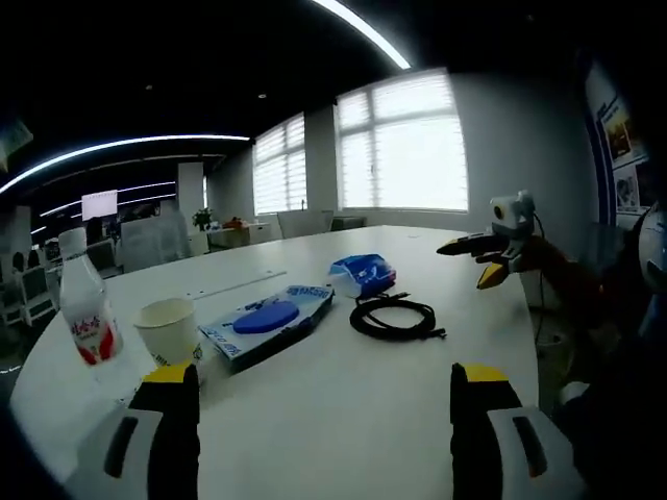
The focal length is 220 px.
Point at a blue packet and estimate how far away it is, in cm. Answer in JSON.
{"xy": [360, 276], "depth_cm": 42.1}
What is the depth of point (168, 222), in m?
1.089
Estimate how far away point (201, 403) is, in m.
0.156
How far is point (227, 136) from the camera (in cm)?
366.2
